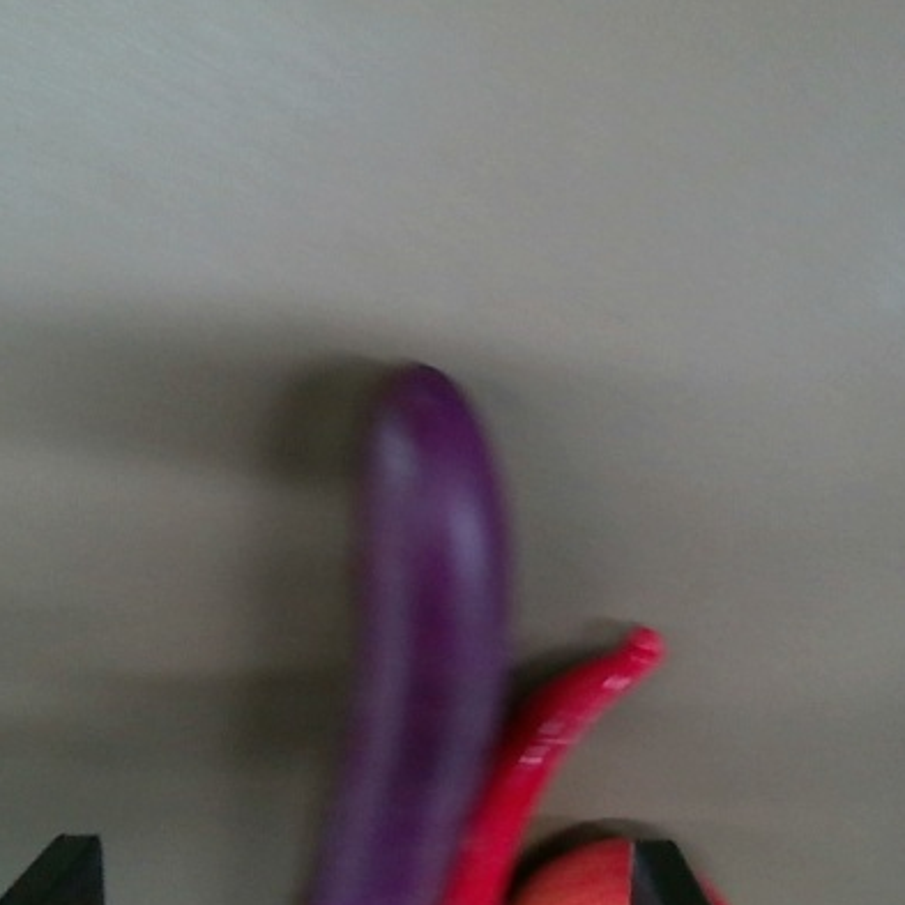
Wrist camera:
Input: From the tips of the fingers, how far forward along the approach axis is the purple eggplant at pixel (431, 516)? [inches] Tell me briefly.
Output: About 1.7 inches, forward only.
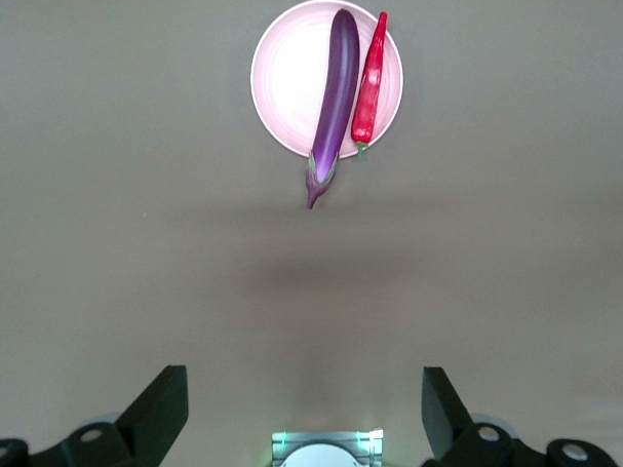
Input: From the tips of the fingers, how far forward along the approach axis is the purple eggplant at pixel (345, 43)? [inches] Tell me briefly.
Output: About 13.5 inches, forward only.
